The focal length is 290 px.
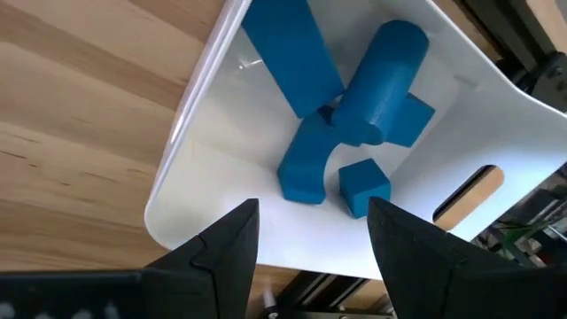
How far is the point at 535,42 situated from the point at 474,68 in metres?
0.065

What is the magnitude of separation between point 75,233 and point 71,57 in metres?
0.133

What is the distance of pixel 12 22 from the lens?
0.129m

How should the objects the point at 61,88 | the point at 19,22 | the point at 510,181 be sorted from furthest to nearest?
1. the point at 510,181
2. the point at 61,88
3. the point at 19,22

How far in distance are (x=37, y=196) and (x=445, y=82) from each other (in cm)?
28.6

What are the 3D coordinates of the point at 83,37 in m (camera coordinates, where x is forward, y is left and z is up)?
(0.140, 0.101, 0.060)

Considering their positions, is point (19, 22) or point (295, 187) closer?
point (19, 22)

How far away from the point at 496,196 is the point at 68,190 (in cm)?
27.8

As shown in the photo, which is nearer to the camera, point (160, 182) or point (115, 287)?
point (115, 287)

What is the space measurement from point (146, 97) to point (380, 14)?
0.142m

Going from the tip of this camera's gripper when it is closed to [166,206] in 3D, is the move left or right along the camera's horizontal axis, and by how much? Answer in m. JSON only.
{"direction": "left", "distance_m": 0.063}

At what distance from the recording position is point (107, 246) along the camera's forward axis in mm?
226

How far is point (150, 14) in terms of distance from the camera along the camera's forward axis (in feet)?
0.465

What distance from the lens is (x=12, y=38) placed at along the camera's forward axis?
13.2cm

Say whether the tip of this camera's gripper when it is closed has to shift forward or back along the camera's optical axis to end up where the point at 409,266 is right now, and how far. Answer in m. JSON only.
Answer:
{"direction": "back", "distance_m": 0.034}

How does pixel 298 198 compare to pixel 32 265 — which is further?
pixel 32 265

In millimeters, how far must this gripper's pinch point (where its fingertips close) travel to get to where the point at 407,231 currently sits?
39

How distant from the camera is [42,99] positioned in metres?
0.151

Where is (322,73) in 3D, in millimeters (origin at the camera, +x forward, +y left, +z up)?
(144, -17, 43)

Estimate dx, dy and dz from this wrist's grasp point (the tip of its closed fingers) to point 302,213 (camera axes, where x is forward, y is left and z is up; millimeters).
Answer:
(84, 1, -17)

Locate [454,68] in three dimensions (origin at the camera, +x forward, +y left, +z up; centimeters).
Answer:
(19.3, -11.2, 6.2)

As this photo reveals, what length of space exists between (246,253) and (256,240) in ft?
0.044

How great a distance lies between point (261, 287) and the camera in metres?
0.318

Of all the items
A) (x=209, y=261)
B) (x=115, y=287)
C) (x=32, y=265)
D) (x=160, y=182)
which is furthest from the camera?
(x=32, y=265)

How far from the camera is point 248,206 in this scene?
9.7 centimetres

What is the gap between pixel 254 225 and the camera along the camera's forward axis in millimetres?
94

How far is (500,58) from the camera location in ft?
0.674
